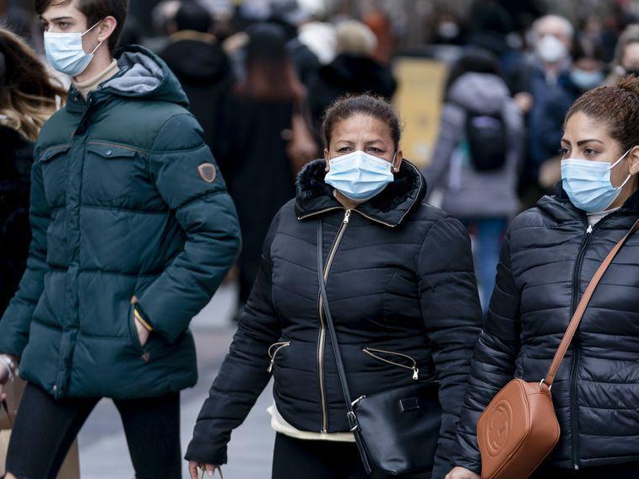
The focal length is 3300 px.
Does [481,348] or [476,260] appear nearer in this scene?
[481,348]

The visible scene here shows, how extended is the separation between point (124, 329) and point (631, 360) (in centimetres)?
181

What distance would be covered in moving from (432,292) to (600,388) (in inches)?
27.5

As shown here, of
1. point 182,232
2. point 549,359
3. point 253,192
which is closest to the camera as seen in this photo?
point 549,359

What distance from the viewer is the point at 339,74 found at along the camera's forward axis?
2002cm

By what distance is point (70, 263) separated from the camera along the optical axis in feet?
29.2

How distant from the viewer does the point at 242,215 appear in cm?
1979

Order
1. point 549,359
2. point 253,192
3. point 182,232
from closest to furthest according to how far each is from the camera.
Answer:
1. point 549,359
2. point 182,232
3. point 253,192

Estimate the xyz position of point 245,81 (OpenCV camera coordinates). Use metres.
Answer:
(-0.44, -0.94, 19.68)

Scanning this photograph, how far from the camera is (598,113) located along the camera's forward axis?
7812 mm

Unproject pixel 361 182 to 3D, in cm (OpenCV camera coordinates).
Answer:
(10, -14, 811)

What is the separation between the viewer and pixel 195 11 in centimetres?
1971

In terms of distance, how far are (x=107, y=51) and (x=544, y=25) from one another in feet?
52.4

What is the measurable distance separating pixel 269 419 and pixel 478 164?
11.5 ft

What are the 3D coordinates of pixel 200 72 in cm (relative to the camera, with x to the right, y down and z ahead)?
(-70, -99, 1955)

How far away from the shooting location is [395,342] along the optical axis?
8058 mm

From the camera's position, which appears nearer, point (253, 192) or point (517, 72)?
point (253, 192)

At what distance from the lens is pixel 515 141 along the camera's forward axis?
1901 centimetres

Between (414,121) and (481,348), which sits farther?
(414,121)

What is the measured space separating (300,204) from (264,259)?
0.68ft

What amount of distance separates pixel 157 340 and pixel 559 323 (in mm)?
1664

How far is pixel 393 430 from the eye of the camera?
784 cm

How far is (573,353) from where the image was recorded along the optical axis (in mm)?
7531
